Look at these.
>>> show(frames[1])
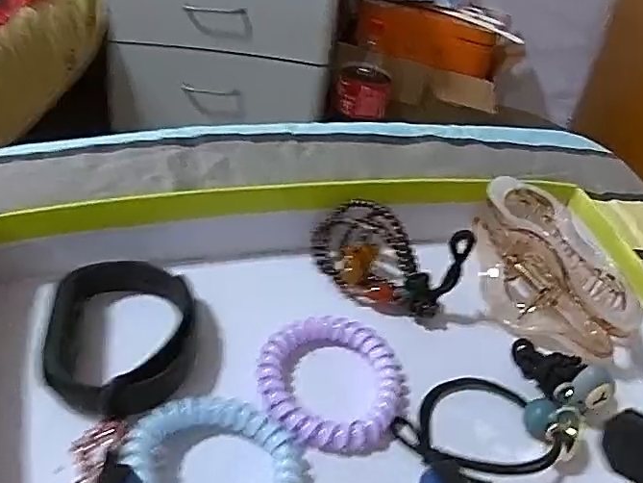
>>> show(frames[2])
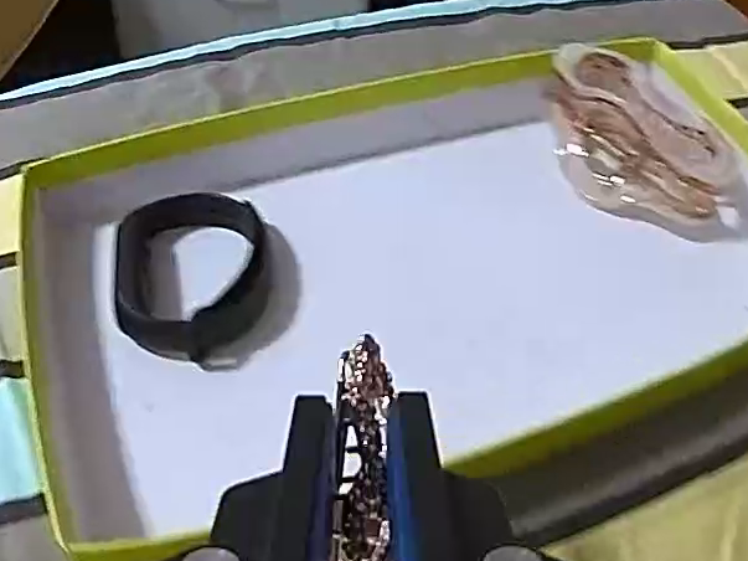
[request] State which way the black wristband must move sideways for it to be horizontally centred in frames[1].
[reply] Right.
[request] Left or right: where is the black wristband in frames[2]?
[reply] Left.
